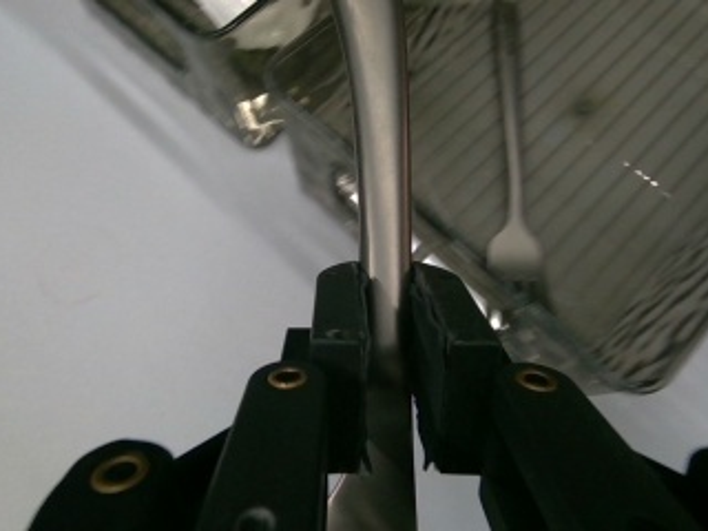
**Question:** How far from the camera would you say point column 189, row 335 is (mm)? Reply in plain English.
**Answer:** In this image, the depth of point column 189, row 335 is roughly 211 mm.

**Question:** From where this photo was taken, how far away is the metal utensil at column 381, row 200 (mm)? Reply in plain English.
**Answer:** The camera is separated from the metal utensil at column 381, row 200 by 85 mm.

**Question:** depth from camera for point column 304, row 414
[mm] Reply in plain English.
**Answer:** The camera is separated from point column 304, row 414 by 62 mm.

